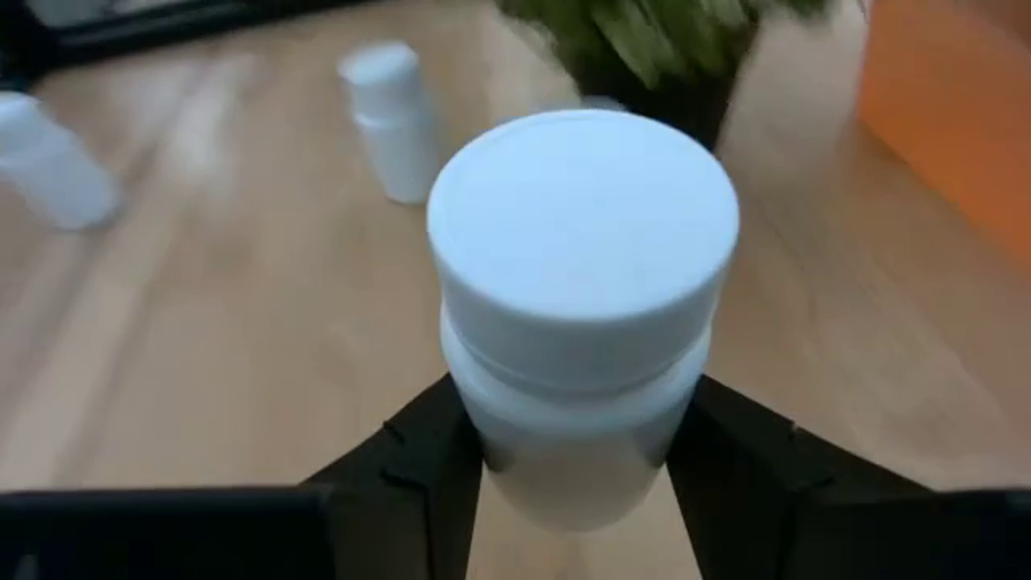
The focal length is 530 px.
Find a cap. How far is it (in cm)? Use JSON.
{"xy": [377, 71], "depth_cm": 23.7}
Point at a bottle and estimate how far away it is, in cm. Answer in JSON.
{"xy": [582, 218], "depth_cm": 5.9}
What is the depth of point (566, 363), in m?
0.057
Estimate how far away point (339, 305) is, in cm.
24.3
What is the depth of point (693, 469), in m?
0.085
